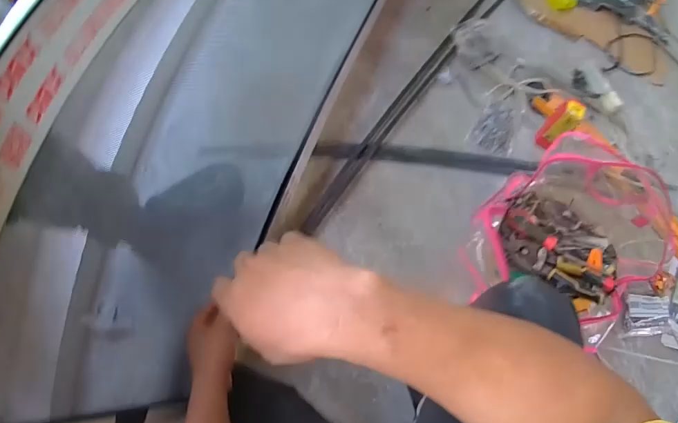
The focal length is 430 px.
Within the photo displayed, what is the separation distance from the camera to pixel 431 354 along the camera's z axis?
0.238 meters

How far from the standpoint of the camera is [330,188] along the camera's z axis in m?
0.817

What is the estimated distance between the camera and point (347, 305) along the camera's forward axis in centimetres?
24.4

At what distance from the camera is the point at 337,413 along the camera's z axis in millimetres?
663

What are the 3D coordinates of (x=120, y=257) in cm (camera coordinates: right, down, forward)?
(-44.7, 7.7, 78.4)

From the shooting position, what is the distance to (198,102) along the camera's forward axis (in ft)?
3.035

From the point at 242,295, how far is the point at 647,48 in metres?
1.231

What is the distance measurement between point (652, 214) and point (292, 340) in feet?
2.229

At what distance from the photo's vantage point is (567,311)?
330mm

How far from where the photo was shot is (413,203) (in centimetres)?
80.0

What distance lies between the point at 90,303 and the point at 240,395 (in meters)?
0.447

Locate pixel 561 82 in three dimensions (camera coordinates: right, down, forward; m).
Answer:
(0.501, -0.320, 0.855)

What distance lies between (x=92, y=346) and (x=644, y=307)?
1.117 metres

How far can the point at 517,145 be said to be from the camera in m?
0.823

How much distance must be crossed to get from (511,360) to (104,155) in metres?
0.874

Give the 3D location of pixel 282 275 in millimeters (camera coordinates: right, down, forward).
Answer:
(-36, 40, 267)

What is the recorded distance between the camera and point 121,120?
2.781ft
